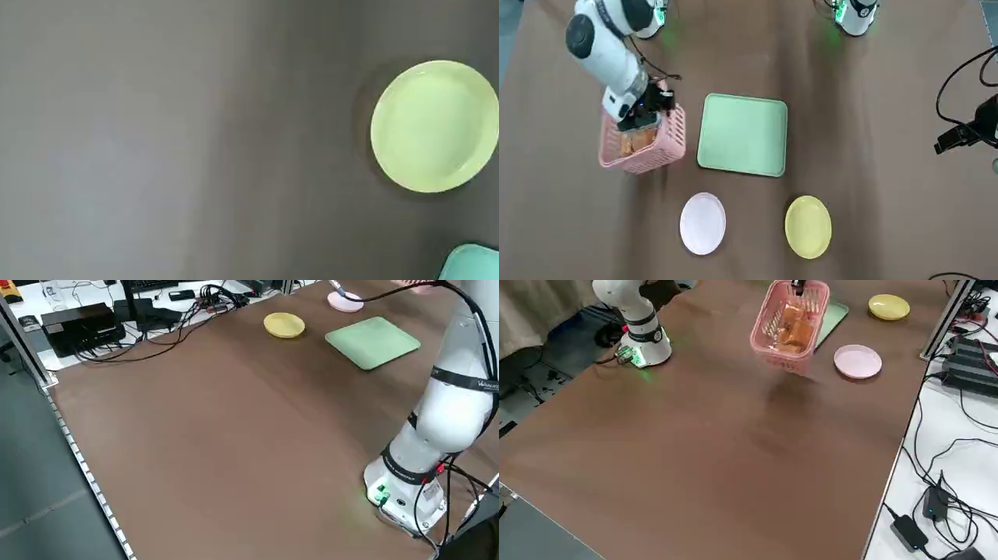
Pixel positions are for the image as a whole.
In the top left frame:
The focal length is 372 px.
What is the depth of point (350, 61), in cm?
52.2
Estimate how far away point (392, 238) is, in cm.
56.1
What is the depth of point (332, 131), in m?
0.536
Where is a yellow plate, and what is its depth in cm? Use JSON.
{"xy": [436, 126], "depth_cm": 53.4}
